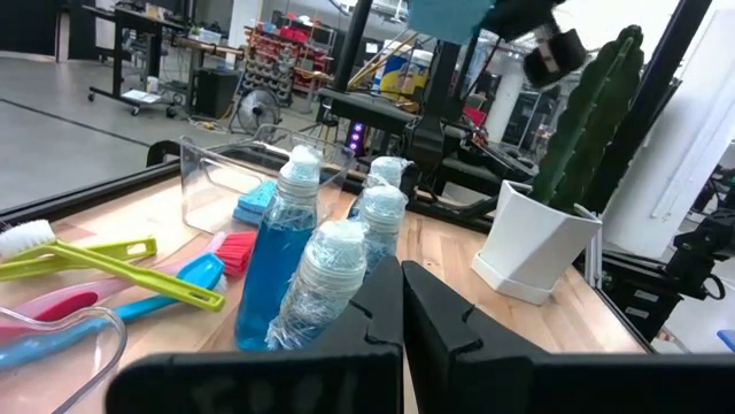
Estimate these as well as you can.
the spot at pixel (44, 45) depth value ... 3816mm.
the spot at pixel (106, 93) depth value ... 3457mm.
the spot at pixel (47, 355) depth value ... 254mm.
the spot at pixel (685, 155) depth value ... 2823mm.
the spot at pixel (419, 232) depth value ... 661mm.
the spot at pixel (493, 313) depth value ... 486mm.
